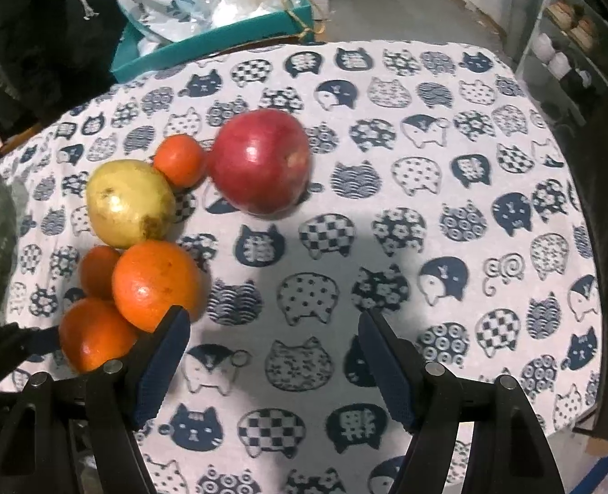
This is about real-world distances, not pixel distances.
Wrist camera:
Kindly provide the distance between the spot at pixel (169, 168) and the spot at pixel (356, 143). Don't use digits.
fifteen centimetres
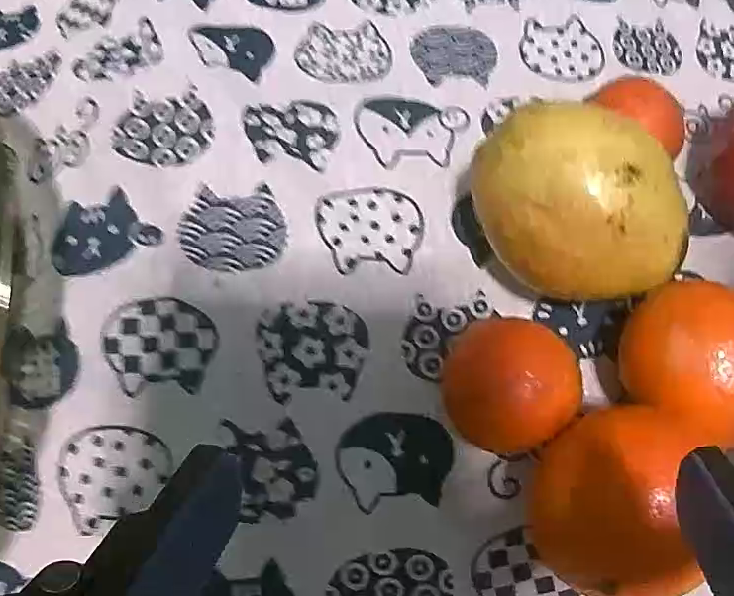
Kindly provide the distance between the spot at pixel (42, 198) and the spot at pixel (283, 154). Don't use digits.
ten centimetres
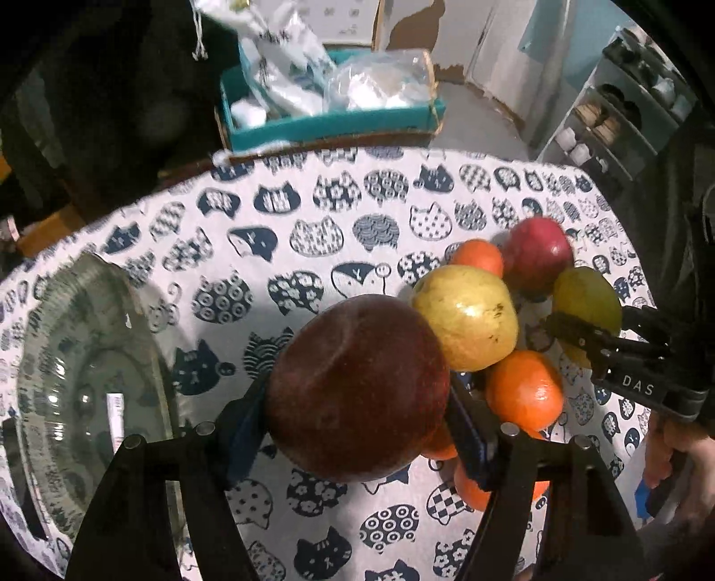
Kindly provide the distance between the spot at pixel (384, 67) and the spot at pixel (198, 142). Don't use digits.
forty-three centimetres
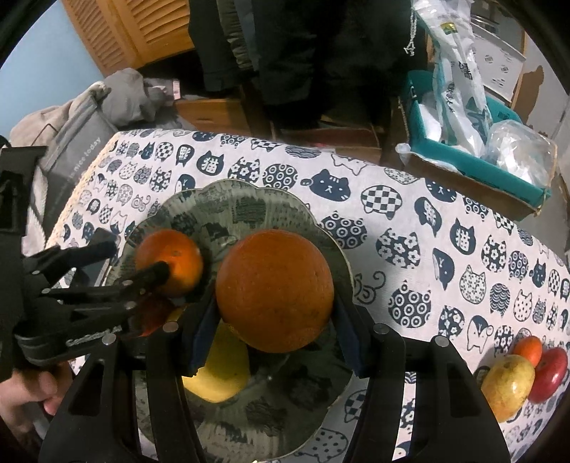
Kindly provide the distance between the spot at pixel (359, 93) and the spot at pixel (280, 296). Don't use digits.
fifty centimetres
